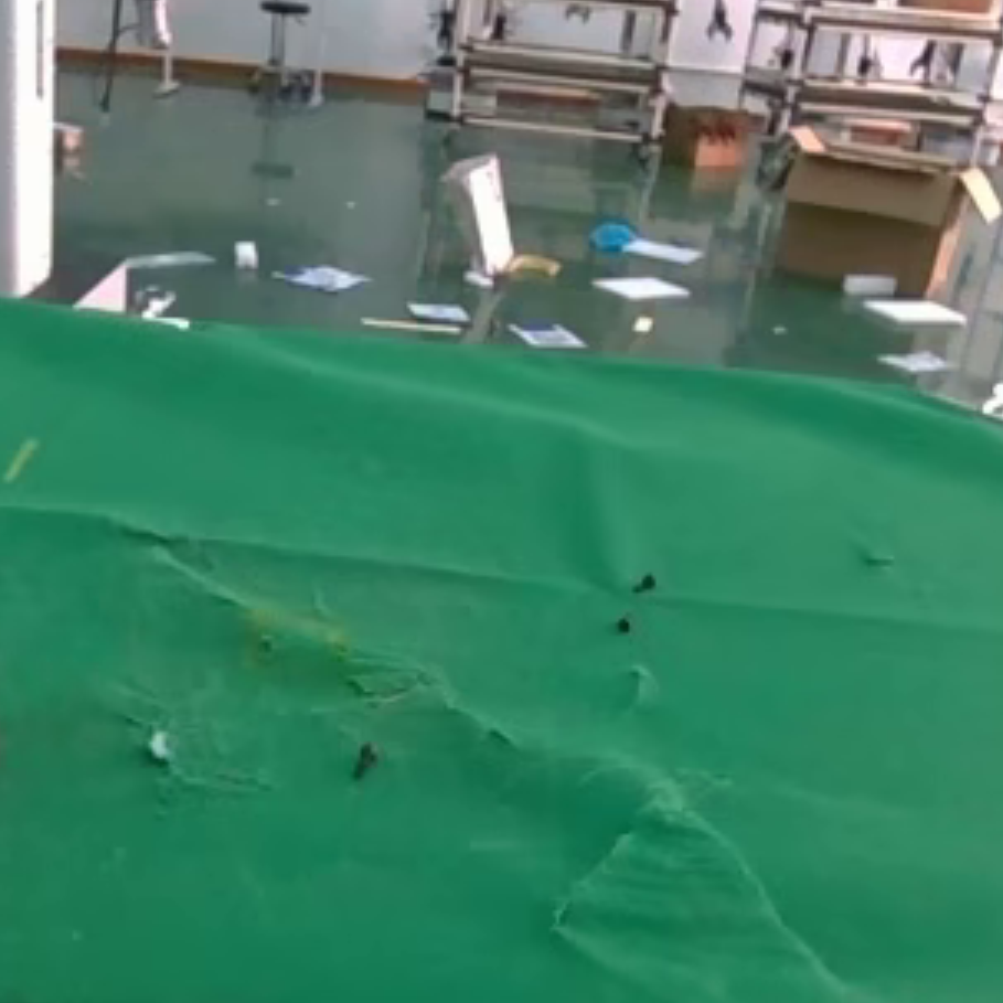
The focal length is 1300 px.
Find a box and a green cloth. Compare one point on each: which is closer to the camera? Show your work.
Box: at (865, 213), depth ≈ 434.9 cm
Green cloth: at (925, 749), depth ≈ 44.2 cm
Compare the depths: 44.2 < 434.9
Closer: green cloth
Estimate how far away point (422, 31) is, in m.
6.571
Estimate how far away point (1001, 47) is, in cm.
485.6
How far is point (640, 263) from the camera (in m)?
4.404
